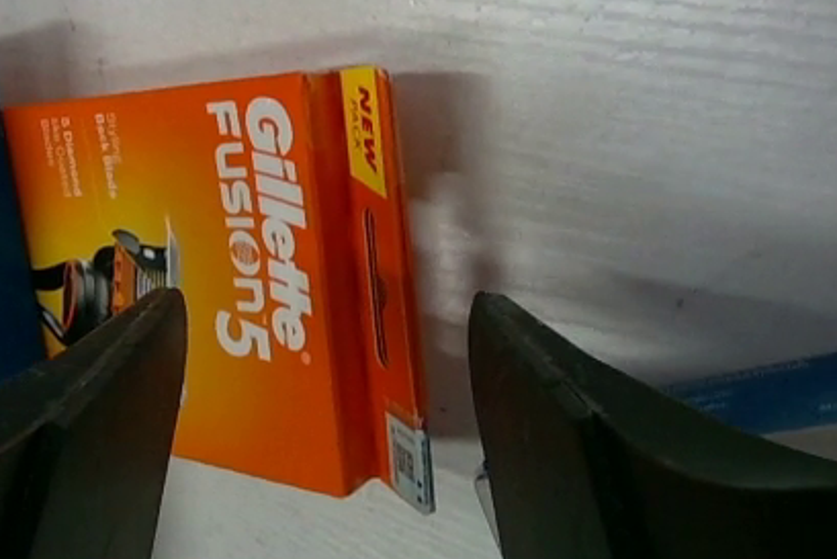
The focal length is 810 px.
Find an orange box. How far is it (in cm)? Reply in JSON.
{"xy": [252, 195], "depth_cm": 18.8}
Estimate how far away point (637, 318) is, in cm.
16.7
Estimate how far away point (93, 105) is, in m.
0.213
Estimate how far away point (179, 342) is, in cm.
14.8
